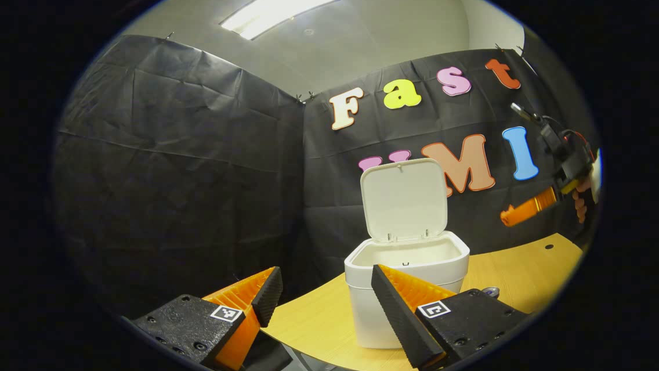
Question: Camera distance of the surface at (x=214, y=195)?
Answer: 633 millimeters.

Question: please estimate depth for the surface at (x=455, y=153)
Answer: 733 millimeters.

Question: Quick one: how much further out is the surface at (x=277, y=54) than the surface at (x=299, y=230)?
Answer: 348 millimeters.

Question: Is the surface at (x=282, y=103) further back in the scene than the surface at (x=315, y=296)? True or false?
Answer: True.

